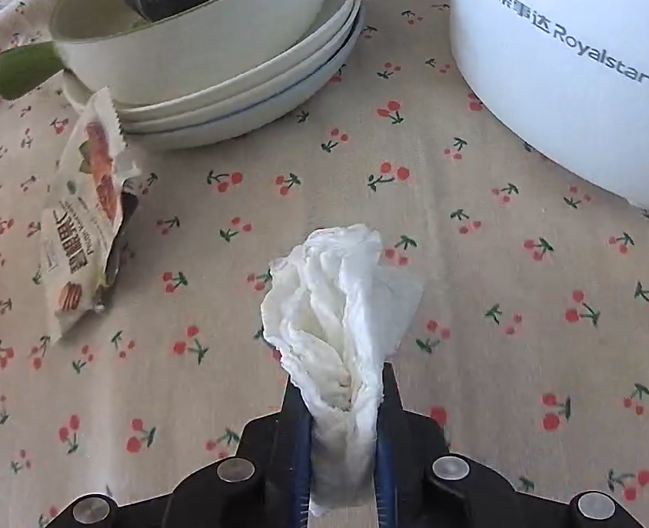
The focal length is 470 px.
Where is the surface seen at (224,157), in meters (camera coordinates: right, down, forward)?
(-0.049, -0.052, 0.225)

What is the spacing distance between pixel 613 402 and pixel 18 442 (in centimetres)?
25.1

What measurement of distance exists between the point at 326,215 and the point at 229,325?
6.1cm

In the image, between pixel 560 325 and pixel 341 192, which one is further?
pixel 341 192

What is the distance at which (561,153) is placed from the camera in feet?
0.58

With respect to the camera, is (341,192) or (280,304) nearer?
(280,304)

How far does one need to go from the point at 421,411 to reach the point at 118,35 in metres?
0.19

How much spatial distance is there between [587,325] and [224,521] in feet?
0.49

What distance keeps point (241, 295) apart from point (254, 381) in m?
0.04

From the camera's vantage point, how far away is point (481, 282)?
175 millimetres

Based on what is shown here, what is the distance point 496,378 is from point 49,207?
22.0 cm

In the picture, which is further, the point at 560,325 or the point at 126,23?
the point at 126,23

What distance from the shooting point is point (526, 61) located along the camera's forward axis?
159 millimetres

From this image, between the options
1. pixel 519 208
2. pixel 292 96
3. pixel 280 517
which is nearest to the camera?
pixel 280 517

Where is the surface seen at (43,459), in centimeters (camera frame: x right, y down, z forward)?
(-12.5, 8.7, 17.1)

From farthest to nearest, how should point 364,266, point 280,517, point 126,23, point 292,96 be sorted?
1. point 126,23
2. point 292,96
3. point 364,266
4. point 280,517

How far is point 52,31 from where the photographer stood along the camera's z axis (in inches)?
7.44

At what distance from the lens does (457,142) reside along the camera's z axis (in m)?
0.21

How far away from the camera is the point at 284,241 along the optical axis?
197mm

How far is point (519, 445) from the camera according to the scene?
14.3 cm

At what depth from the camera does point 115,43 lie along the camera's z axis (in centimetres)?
16.8

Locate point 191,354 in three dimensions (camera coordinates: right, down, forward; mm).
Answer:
(-52, 35, 178)

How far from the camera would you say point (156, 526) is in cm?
6.9
